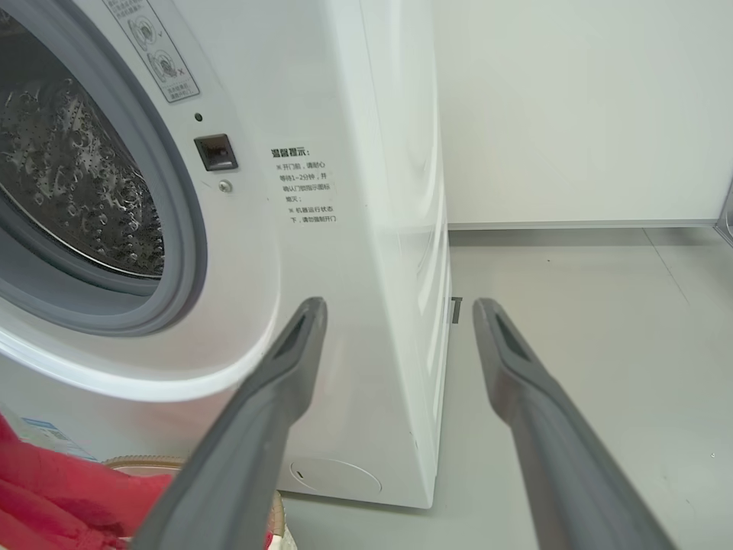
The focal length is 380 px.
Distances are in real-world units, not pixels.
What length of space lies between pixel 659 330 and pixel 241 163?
780mm

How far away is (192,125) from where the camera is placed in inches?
9.61

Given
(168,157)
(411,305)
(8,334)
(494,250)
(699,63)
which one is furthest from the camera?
(494,250)

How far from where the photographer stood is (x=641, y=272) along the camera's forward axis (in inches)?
32.01

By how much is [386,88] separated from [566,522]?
28.4 centimetres

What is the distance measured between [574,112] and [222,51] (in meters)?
0.764

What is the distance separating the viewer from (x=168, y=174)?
26.5 cm

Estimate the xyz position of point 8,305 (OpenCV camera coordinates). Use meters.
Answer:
(-0.393, 0.033, 0.415)

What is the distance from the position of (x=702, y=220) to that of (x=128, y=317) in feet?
3.505

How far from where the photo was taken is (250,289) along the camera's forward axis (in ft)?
1.034

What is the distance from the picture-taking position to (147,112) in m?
0.246

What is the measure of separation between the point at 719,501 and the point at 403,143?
59.3cm

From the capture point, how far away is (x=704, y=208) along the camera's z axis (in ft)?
2.540

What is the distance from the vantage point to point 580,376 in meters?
0.624

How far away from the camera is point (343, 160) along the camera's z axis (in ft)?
0.708

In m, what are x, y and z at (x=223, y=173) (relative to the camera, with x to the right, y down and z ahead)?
(-0.095, -0.068, 0.258)

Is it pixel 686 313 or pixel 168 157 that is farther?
pixel 686 313

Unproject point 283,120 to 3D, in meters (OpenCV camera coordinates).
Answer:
(-0.045, -0.083, 0.210)

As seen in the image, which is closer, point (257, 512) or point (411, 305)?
point (257, 512)

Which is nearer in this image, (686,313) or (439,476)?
(439,476)

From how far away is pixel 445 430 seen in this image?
0.582 metres

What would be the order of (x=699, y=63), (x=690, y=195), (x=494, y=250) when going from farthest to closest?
(x=494, y=250), (x=690, y=195), (x=699, y=63)

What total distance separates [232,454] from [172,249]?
274mm
